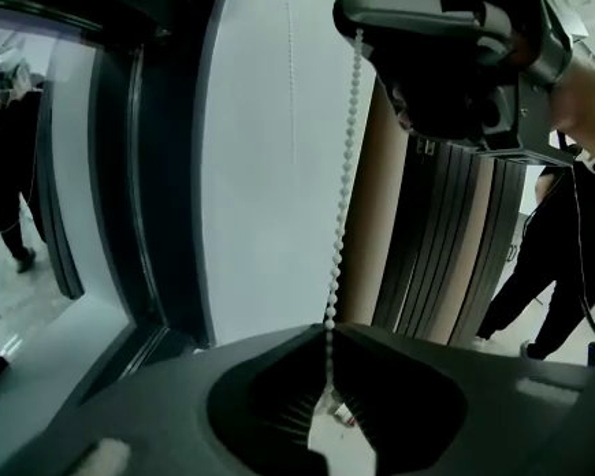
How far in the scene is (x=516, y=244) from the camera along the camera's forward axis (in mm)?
839

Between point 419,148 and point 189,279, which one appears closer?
point 419,148

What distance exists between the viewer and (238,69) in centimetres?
24.6

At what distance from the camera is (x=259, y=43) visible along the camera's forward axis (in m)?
0.23

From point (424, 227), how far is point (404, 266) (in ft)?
0.31

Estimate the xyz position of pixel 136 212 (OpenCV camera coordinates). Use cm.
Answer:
(-29.8, -4.3, 33.6)

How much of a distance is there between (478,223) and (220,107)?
0.63 m

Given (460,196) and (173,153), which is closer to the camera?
(173,153)

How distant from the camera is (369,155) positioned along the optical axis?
34.4 centimetres

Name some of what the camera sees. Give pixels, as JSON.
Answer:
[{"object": "bead chain", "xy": [348, 179]}]

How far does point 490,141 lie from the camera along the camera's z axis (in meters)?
0.10

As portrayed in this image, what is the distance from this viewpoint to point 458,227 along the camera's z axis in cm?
41.9

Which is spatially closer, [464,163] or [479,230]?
[464,163]

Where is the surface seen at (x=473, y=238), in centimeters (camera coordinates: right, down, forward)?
(47.1, 0.7, 43.9)

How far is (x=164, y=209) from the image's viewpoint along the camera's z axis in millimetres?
328

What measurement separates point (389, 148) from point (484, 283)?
21.97 inches

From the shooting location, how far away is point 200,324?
0.43 meters

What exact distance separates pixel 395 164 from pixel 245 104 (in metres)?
0.27
